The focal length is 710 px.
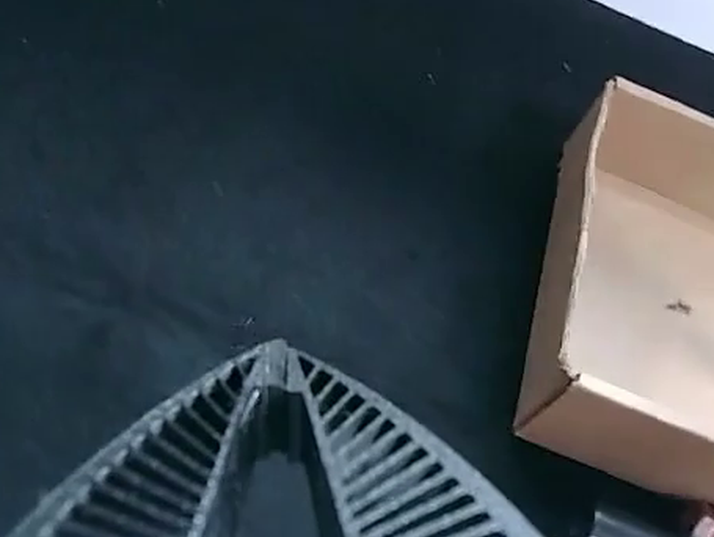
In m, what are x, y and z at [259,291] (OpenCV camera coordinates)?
(-0.033, 0.008, 0.244)

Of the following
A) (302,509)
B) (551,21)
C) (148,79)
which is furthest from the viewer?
(551,21)

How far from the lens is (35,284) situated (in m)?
0.220

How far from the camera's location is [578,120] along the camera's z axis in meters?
0.363

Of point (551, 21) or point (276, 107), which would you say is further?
point (551, 21)

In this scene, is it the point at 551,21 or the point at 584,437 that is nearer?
the point at 584,437

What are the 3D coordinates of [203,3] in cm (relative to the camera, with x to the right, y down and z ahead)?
(-7.0, -12.1, 32.4)

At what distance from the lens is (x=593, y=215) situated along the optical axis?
12.60 inches

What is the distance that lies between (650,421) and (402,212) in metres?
0.120

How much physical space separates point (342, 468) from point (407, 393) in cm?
14.4

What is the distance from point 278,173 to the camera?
0.279m

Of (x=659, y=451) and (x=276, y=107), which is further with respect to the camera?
(x=276, y=107)

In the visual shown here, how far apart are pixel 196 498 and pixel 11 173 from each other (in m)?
0.187

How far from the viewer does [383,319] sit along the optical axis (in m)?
0.254

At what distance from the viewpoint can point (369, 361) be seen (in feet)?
0.793

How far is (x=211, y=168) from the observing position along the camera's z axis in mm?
270

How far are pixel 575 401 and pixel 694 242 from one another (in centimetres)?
15.0

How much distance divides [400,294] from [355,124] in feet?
0.281

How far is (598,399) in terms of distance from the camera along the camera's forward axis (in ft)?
0.705

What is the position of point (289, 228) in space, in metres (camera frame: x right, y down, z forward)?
(-0.025, -0.015, 0.265)

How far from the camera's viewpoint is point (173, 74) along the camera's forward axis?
0.961 ft

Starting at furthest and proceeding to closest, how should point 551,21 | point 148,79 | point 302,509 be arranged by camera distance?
point 551,21 > point 148,79 > point 302,509
